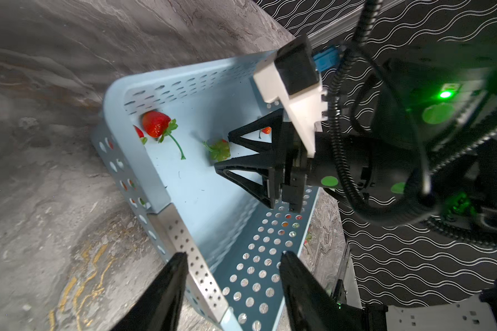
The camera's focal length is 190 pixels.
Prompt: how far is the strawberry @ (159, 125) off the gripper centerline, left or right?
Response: Left: 74 millimetres.

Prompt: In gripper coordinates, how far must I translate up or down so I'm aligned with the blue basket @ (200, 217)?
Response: Down: 68 millimetres.

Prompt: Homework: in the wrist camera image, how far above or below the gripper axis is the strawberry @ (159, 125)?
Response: Up: 33 millimetres.

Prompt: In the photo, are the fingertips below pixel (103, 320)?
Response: No.

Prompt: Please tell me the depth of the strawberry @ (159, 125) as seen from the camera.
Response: ~181 millimetres.

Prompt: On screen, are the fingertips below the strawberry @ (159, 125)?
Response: Yes.

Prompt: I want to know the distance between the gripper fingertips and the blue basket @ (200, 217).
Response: ~132 millimetres.

